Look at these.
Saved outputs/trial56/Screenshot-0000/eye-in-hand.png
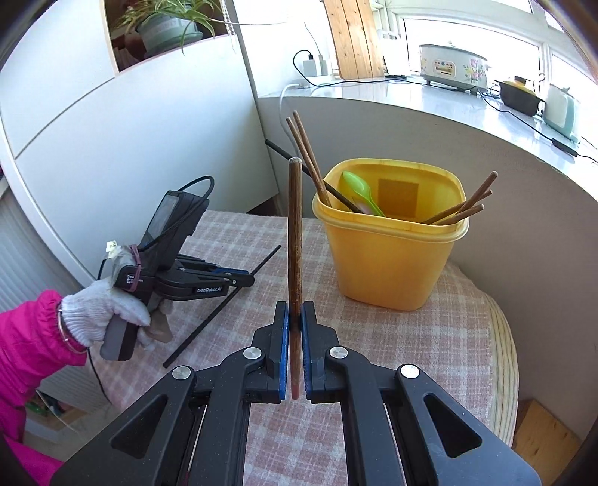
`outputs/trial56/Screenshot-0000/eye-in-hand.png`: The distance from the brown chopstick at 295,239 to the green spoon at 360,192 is 17 centimetres.
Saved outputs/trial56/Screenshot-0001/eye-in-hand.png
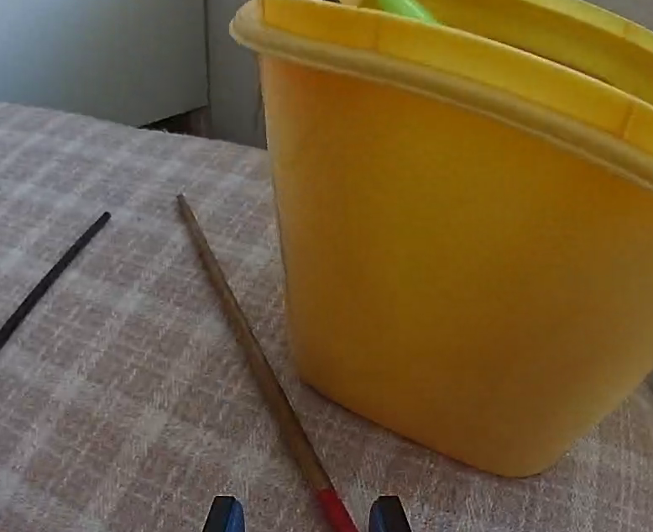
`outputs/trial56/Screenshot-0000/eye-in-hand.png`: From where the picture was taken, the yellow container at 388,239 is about 17 centimetres away.
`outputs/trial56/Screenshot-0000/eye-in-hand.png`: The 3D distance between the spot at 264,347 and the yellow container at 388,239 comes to 13 centimetres.
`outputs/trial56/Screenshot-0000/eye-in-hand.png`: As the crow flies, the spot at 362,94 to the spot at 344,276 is 34 centimetres.
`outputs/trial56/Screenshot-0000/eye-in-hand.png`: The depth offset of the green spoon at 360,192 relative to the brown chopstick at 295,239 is 14 centimetres.
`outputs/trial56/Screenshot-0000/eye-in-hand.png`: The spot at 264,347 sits 8 centimetres from the camera.
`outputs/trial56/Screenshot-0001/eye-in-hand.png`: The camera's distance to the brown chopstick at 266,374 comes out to 18 centimetres.
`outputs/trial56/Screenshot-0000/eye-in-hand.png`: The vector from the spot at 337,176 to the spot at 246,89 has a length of 43 centimetres.
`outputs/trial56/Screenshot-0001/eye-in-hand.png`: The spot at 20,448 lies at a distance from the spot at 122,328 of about 6 centimetres.
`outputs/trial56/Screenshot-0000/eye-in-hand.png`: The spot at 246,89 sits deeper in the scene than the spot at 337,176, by 23 centimetres.
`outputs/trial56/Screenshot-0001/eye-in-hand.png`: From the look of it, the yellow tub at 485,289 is 11 centimetres from the camera.
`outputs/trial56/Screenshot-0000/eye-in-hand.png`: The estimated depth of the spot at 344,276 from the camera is 25 centimetres.
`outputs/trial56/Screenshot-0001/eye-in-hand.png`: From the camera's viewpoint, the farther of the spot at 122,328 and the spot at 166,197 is the spot at 166,197.
